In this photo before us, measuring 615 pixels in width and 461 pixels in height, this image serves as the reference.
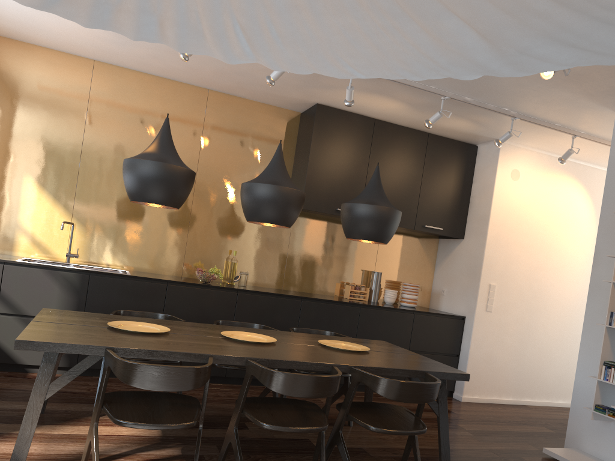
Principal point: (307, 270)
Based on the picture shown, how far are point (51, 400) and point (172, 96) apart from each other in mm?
3039

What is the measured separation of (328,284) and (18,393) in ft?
10.5

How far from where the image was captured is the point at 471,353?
5613mm

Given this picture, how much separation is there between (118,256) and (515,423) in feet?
13.4

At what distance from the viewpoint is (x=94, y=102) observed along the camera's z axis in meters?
4.95

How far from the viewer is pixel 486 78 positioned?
4.02 metres

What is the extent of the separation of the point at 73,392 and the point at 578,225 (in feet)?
17.8

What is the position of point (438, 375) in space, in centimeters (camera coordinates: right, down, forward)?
(79, 63, 319)

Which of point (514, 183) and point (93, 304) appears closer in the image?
point (93, 304)

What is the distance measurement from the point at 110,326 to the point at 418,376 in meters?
1.82

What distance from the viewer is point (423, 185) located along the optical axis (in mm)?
5708

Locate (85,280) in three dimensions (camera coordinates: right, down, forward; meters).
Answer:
(-1.83, 0.08, 4.37)

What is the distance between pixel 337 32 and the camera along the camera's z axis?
55 cm

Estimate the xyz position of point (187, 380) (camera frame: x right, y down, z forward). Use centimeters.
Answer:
(-54, 50, 239)

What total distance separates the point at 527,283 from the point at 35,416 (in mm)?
5004

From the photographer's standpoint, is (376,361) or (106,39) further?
(106,39)

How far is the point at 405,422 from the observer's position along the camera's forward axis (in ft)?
9.90

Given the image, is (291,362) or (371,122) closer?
(291,362)

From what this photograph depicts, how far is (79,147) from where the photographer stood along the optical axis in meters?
4.94

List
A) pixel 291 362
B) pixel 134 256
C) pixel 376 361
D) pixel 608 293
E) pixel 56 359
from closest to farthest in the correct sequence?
pixel 56 359 < pixel 291 362 < pixel 376 361 < pixel 608 293 < pixel 134 256

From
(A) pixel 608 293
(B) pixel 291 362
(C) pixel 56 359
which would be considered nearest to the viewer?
(C) pixel 56 359

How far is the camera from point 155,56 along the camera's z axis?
15.1 feet

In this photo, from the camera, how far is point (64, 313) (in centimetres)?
329
